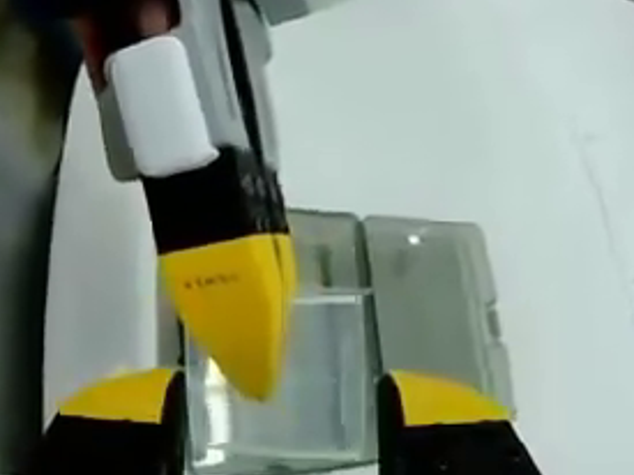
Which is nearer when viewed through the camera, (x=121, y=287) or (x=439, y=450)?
(x=439, y=450)

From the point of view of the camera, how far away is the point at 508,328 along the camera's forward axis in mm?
391

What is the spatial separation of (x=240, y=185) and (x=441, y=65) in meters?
0.435

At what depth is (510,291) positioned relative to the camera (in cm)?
40.6

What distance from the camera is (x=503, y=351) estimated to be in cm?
34.2

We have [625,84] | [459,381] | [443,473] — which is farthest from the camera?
[625,84]

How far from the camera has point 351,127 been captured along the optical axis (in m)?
0.402

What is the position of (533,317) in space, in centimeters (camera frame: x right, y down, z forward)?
(19.4, 7.7, 40.7)

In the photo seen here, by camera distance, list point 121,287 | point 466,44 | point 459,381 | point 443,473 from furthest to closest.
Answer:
1. point 466,44
2. point 459,381
3. point 121,287
4. point 443,473

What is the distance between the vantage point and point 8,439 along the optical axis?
0.738 ft

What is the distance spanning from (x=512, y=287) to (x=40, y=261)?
37.5cm

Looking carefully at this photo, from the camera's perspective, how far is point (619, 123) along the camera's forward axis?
0.616m

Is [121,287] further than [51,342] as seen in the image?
Yes

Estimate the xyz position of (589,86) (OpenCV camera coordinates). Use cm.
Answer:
(40.7, -20.6, 61.7)

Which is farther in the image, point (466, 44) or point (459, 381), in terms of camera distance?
point (466, 44)

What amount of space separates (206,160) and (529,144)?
0.473 m

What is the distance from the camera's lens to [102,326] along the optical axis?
272 millimetres

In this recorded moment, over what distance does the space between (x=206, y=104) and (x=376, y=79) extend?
0.359 metres

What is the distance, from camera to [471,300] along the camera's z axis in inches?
14.07

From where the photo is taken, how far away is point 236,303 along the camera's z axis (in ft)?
0.388

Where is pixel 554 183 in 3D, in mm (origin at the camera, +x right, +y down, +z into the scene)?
(261, -51, 489)

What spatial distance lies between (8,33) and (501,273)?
130.6 centimetres

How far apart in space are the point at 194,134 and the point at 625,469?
52.2cm
